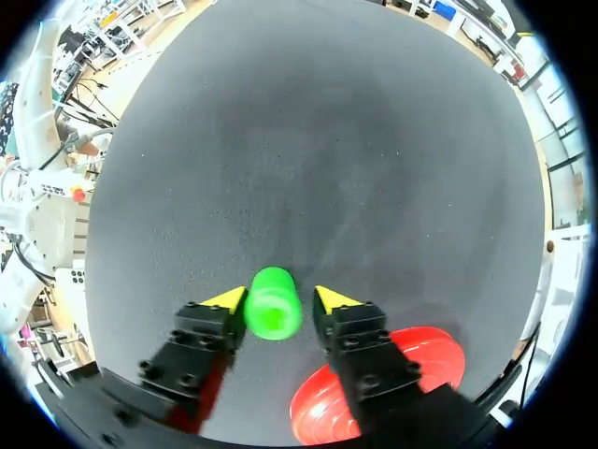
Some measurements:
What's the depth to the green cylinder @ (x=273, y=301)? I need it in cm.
The depth is 7.5 cm.
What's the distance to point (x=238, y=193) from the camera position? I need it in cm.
About 13.4 cm.
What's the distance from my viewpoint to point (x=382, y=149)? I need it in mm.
126 mm.
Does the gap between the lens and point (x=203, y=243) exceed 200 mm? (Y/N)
N.
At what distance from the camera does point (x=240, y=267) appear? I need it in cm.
The camera is 12.9 cm from point (x=240, y=267).
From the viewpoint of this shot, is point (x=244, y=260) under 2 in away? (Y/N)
N.
